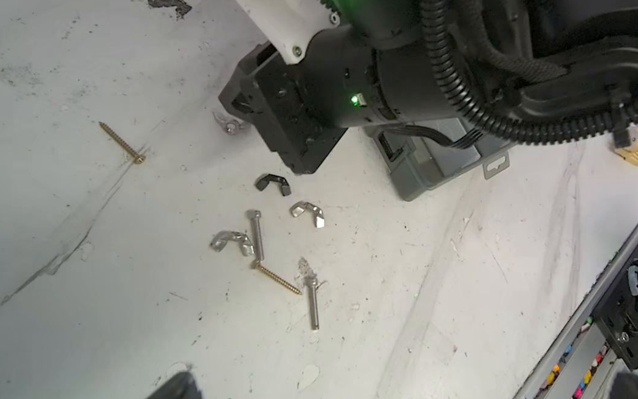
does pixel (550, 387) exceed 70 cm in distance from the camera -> Nope
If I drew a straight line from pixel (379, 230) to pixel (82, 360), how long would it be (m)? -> Approx. 0.213 m
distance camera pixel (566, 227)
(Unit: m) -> Approx. 0.439 m
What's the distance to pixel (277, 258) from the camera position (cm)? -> Approx. 33.4 cm
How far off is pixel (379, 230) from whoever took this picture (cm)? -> Approx. 36.6 cm
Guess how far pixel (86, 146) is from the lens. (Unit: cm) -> Approx. 32.4 cm
